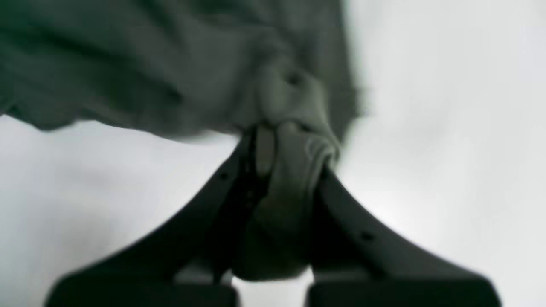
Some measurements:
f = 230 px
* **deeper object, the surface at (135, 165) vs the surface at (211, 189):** surface at (135, 165)
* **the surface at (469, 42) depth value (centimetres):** 24.7
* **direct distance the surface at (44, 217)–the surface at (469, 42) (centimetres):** 46.8
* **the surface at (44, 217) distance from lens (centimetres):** 22.1
